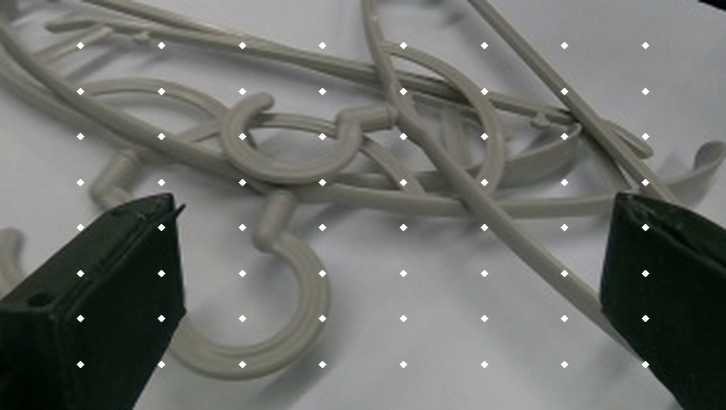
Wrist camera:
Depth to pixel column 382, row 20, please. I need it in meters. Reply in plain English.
Along the camera's viewing axis, pixel column 382, row 20 is 0.355 m out.

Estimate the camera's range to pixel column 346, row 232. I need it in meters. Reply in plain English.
Along the camera's viewing axis, pixel column 346, row 232 is 0.245 m out.

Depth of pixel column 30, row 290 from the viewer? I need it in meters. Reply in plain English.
Seen from the camera, pixel column 30, row 290 lies at a depth of 0.065 m.

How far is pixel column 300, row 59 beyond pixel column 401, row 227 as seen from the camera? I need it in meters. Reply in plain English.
The depth offset of pixel column 300, row 59 relative to pixel column 401, row 227 is 0.052 m.

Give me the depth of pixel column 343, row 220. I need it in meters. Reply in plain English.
Pixel column 343, row 220 sits 0.249 m from the camera.

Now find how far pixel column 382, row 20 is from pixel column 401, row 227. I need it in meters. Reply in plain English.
Taking depth into account, pixel column 401, row 227 and pixel column 382, row 20 are 0.173 m apart.

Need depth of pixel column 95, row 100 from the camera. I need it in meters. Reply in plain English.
Seen from the camera, pixel column 95, row 100 lies at a depth of 0.252 m.

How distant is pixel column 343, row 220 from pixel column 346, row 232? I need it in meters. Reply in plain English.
Measured point to point, pixel column 346, row 232 and pixel column 343, row 220 are 0.007 m apart.

